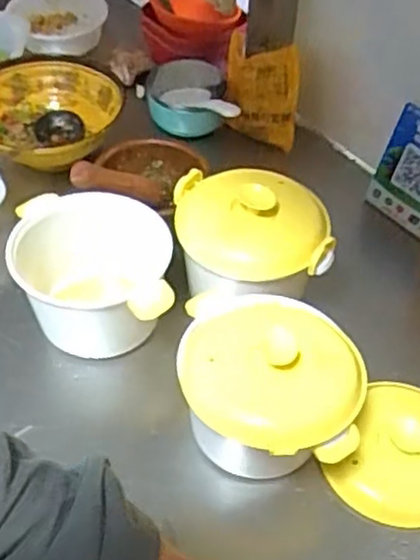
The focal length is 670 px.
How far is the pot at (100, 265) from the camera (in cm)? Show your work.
Edge pixels: (4, 257), (172, 257)
Physical size ~ 19.0 cm
Size in pixels = 172 - 4 = 168 px
Distance from the camera = focal length * physical size / size in pixels = 670 * 19.0 / 168 = 75.8 cm
